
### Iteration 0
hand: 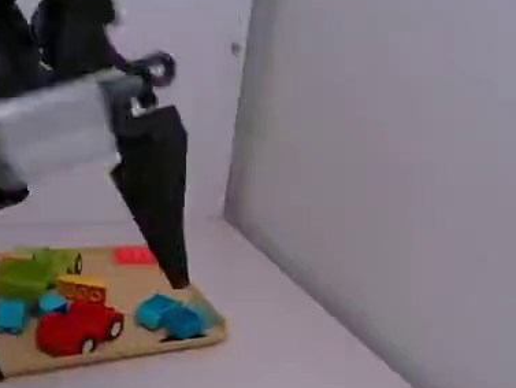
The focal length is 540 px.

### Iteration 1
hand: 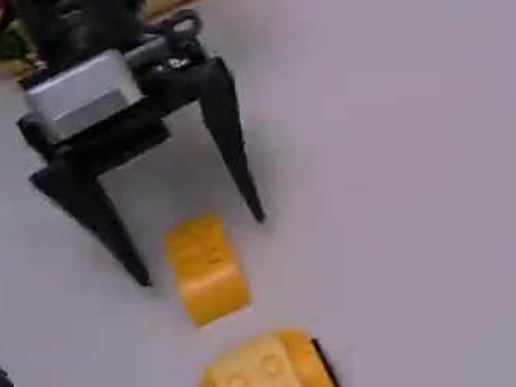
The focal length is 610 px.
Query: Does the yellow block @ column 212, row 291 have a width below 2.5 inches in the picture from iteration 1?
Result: yes
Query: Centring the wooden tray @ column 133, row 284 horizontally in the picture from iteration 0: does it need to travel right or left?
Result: right
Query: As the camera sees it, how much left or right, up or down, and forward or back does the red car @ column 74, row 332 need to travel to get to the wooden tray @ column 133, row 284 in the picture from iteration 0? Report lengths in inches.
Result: 1 to the right, 2 up and 7 forward
